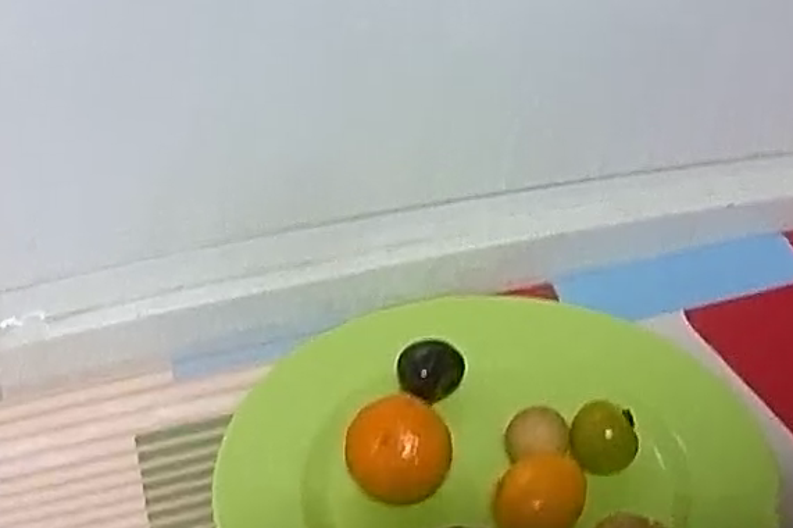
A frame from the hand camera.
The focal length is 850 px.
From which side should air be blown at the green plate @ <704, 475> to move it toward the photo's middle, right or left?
right
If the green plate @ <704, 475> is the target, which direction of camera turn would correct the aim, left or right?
right
